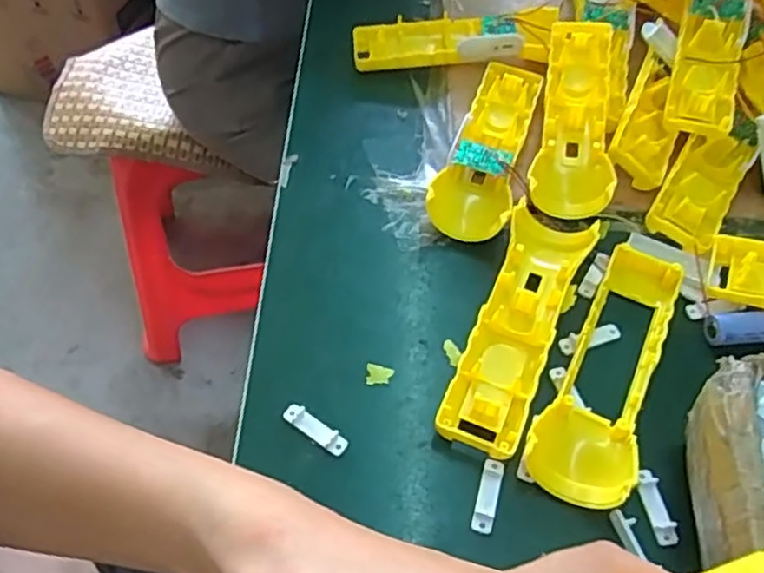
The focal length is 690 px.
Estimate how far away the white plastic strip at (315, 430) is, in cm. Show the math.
Opposite edges: (286, 408), (345, 450)
Actual size ≈ 3.7 cm
Size in pixels = √((345 − 286)² + (450 − 408)²) = 72 px
Distance from the camera = focal length × actual size ÷ size in pixels = 690 × 3.7 ÷ 72 = 35.5 cm
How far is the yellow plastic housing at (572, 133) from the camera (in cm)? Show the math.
Opposite edges: (572, 22), (572, 219)
Actual size ≈ 13.4 cm
Size in pixels = 219 − 22 = 197 px
Distance from the camera = focal length × actual size ÷ size in pixels = 690 × 13.4 ÷ 197 = 46.9 cm
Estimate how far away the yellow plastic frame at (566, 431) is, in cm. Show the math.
Opposite edges: (625, 243), (567, 503)
Actual size ≈ 14.6 cm
Size in pixels = √((625 − 567)² + (503 − 243)²) = 266 px
Distance from the camera = focal length × actual size ÷ size in pixels = 690 × 14.6 ÷ 266 = 37.9 cm
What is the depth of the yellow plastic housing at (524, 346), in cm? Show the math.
Opposite edges: (553, 229), (471, 446)
Actual size ≈ 13.1 cm
Size in pixels = √((553 − 471)² + (446 − 229)²) = 232 px
Distance from the camera = focal length × actual size ÷ size in pixels = 690 × 13.1 ÷ 232 = 39.0 cm
